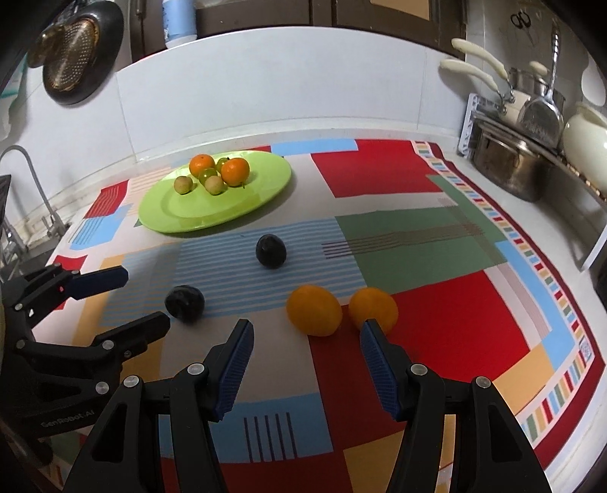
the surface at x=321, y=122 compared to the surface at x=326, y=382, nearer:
The surface at x=326, y=382.
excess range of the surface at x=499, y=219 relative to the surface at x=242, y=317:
90 mm.
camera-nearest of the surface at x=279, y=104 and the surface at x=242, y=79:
The surface at x=242, y=79.
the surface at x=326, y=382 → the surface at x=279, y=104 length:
410 mm.
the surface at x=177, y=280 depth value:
190 mm.
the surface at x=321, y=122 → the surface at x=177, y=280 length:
358 mm.
